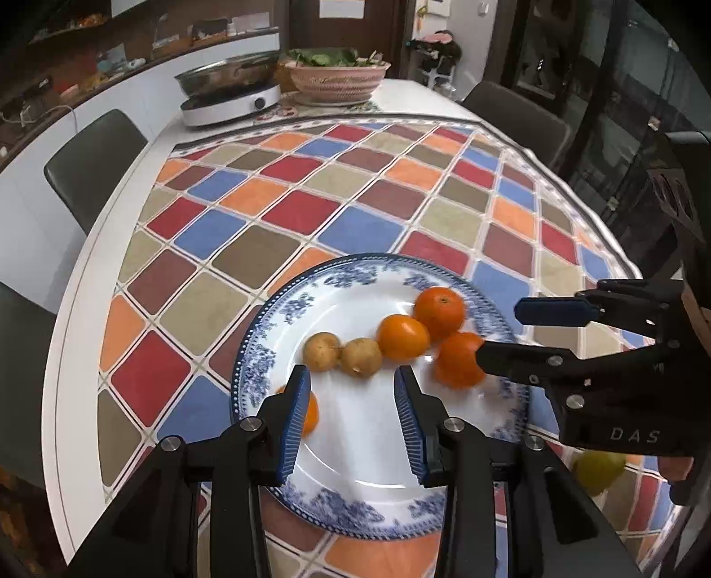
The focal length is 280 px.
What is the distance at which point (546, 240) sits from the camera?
0.994 feet

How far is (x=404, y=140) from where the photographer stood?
0.43m

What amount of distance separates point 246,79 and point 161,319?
0.53 m

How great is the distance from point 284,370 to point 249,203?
215 mm

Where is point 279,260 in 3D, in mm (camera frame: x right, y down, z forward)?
(-71, -28, 253)

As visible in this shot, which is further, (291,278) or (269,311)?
(291,278)

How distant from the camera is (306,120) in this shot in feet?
1.58

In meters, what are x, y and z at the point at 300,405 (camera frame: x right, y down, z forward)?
(-0.022, 0.046, 0.101)

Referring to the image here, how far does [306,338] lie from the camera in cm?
20.1

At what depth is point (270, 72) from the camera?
462 mm

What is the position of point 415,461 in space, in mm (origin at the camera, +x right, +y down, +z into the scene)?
(19, 53, 73)

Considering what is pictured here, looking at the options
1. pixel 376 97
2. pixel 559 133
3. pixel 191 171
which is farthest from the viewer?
pixel 376 97

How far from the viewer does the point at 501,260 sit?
0.27m

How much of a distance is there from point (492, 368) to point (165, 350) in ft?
0.80

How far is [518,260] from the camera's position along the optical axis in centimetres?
27.3

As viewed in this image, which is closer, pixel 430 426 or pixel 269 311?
pixel 430 426

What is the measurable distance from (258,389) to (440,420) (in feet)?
0.44

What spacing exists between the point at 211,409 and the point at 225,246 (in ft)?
0.54

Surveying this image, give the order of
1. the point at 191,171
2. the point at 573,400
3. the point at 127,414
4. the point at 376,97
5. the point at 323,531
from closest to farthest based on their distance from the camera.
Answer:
the point at 573,400 → the point at 323,531 → the point at 127,414 → the point at 191,171 → the point at 376,97

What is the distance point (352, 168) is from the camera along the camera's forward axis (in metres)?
0.36

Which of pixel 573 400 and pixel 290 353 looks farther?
pixel 290 353

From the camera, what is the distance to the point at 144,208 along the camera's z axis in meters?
0.31

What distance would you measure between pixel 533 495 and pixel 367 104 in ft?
2.40
